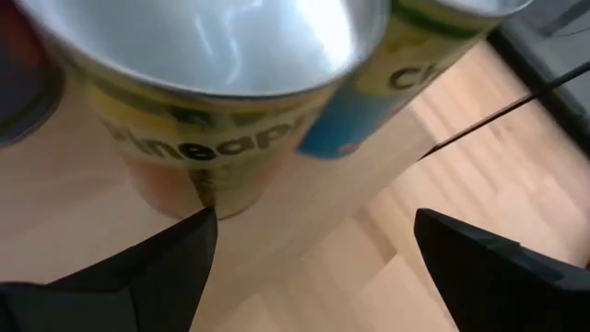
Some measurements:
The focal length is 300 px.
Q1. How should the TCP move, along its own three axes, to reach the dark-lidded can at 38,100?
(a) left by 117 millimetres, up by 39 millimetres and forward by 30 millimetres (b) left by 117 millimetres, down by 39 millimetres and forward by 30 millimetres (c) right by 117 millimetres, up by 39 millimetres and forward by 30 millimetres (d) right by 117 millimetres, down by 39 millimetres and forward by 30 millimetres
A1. a

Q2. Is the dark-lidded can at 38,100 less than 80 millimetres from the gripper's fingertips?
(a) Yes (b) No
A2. b

